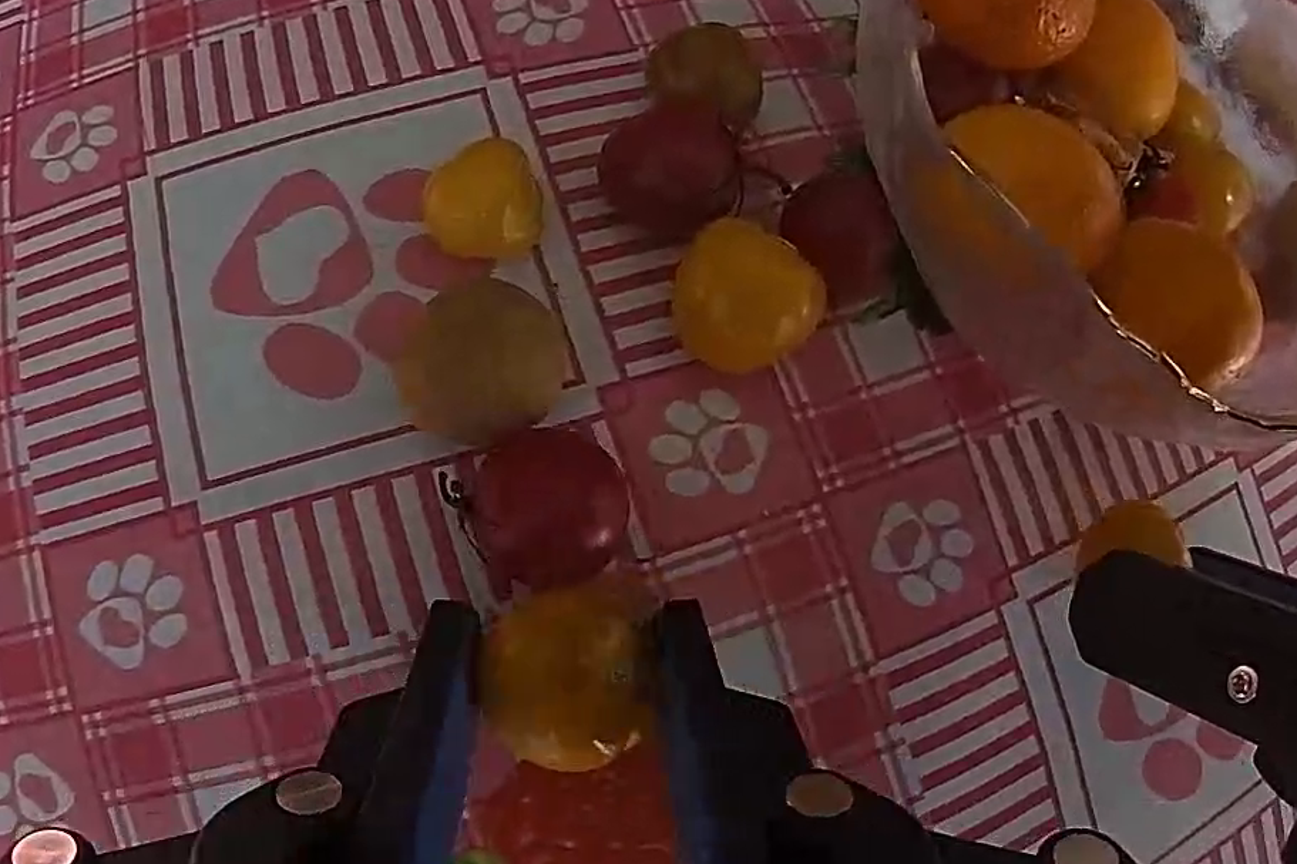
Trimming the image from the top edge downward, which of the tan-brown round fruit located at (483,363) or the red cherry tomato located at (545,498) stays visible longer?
The red cherry tomato.

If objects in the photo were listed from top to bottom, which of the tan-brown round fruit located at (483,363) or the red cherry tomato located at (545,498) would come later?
The red cherry tomato.

